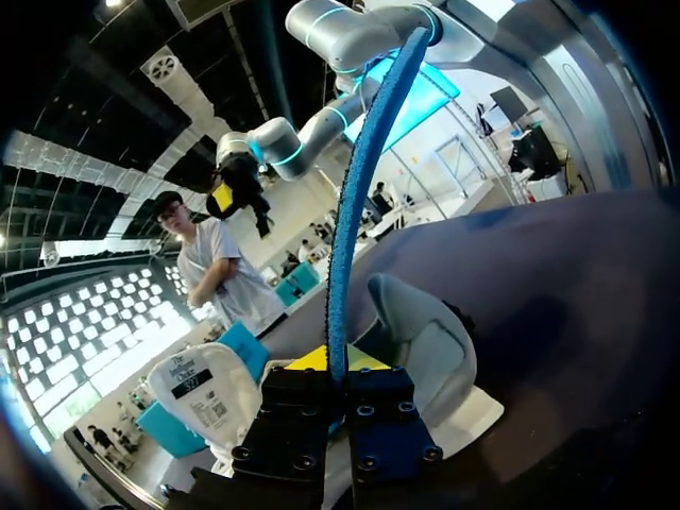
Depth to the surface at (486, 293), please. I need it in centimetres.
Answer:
It's roughly 21 cm from the lens.
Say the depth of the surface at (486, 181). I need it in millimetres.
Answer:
Its depth is about 2621 mm.
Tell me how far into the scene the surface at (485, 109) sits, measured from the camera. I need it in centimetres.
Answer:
185 cm.
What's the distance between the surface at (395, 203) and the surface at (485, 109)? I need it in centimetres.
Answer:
It's about 241 cm.
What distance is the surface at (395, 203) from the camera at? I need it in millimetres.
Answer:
Estimated at 4005 mm.
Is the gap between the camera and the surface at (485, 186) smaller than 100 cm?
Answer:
nope
